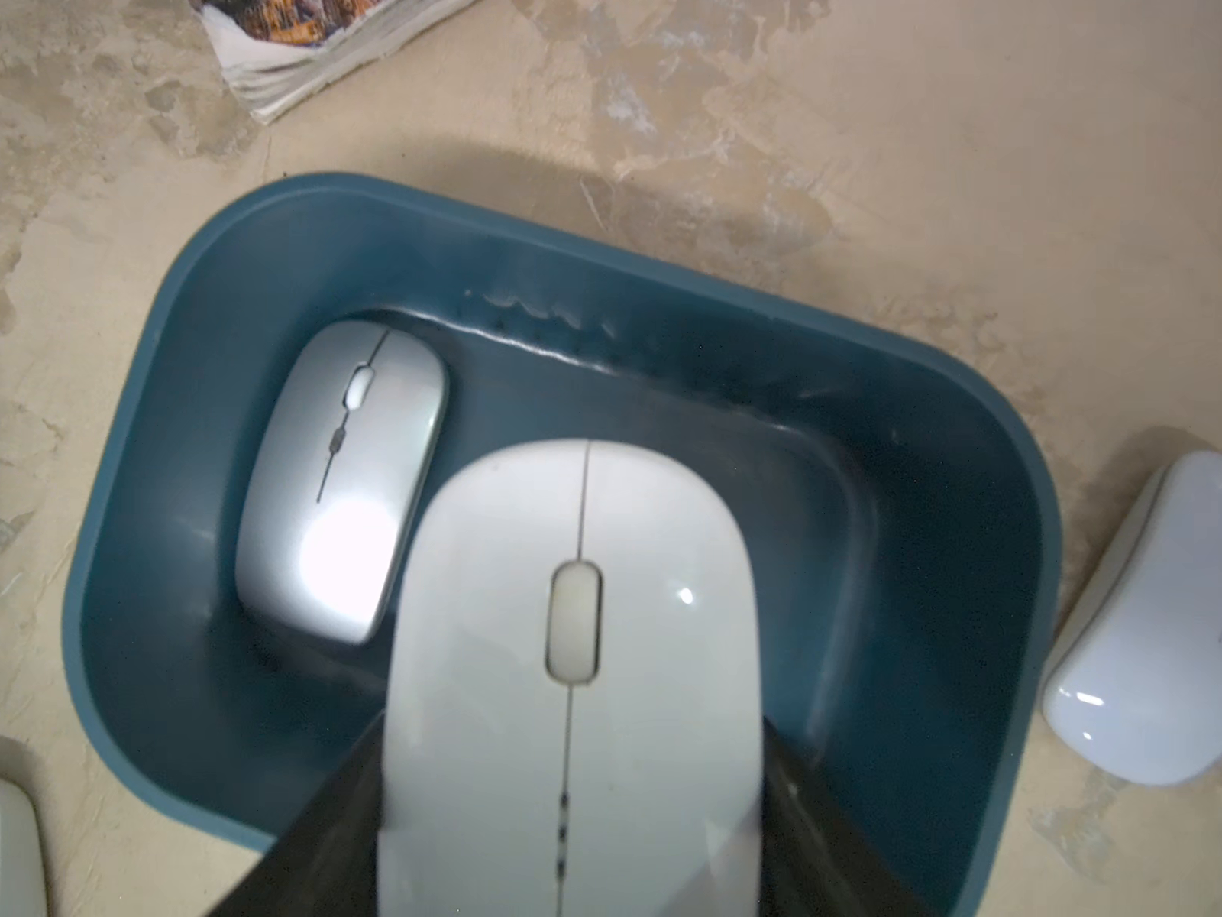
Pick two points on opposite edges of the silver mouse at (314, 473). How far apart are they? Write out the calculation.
Physical size ≈ 5.7 cm
Endpoints: (258, 456), (414, 504)
Apparent size = √((414 - 258)² + (504 - 456)²) = 163 px
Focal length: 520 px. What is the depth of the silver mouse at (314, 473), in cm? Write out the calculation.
Distance = focal length × physical size / apparent size = 520 × 5.7 / 163 = 18.2 cm
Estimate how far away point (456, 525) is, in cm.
8.2
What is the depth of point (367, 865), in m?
0.07
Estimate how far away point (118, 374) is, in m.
0.21
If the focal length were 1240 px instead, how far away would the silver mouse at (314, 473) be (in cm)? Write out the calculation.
Distance = focal length × physical size / apparent size = 1240 × 5.7 / 163 = 43.4 cm
